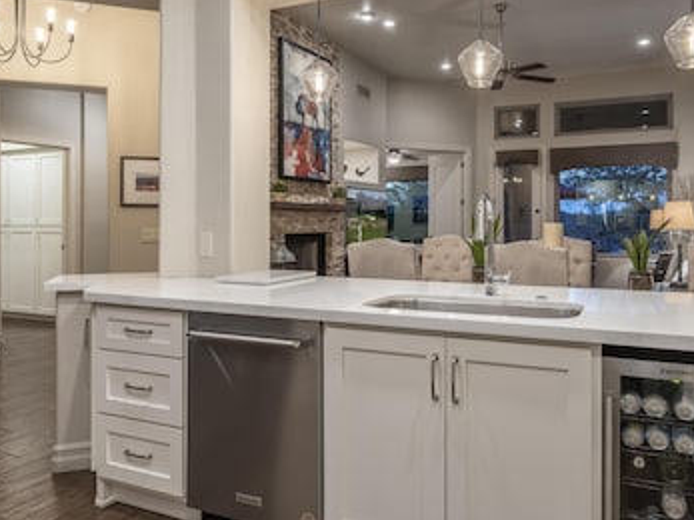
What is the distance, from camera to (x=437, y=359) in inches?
67.0

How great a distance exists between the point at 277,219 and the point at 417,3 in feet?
7.50

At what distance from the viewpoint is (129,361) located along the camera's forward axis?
2.34m

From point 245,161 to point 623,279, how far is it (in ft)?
20.0

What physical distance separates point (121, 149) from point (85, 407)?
115 inches

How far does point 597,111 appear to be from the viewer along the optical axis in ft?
23.5

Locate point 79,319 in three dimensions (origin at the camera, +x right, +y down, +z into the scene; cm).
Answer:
(-125, 26, 277)

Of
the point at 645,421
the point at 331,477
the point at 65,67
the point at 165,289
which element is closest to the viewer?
the point at 645,421

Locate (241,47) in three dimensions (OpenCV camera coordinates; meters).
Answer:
(-0.55, -1.12, 2.87)

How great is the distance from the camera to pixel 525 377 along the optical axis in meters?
1.57

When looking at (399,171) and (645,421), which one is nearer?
(645,421)

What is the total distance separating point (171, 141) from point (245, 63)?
562 mm

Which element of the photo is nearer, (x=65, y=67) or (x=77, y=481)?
(x=77, y=481)

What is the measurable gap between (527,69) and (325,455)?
5.15m

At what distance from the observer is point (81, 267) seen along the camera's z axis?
22.3 ft

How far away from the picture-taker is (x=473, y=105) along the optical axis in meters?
7.78

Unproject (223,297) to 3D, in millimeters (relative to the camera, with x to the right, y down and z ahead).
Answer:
(-468, 133, 2209)

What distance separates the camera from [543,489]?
158cm

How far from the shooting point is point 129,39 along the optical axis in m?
4.71

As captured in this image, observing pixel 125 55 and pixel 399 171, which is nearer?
pixel 125 55

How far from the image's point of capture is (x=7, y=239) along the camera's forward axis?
7.19 metres

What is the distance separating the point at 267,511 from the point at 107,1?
8.70ft

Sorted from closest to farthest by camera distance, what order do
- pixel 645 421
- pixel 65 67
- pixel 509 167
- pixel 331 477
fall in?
pixel 645 421 → pixel 331 477 → pixel 65 67 → pixel 509 167
